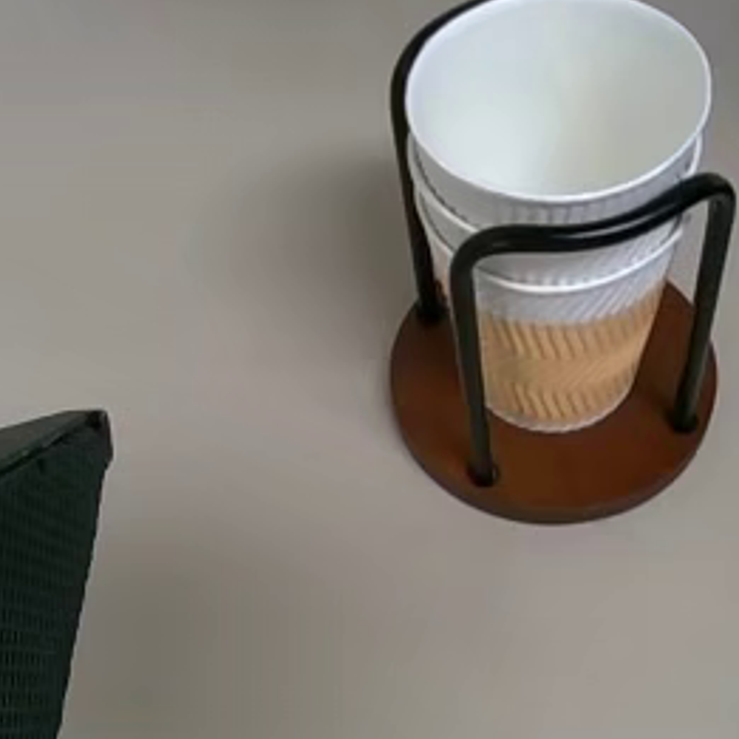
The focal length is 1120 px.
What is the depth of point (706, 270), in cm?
28.4
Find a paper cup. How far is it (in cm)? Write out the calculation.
Position in the image: (556, 97)
Opposite edges: (406, 108), (708, 98)
Size in the image = sqrt((708 - 406)^2 + (108 - 98)^2) = 302 px
Real size: about 7.2 cm
Distance = focal length * real size / size in the image = 1120 * 7.2 / 302 = 26.7 cm
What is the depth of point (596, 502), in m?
0.319
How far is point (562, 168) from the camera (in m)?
0.303
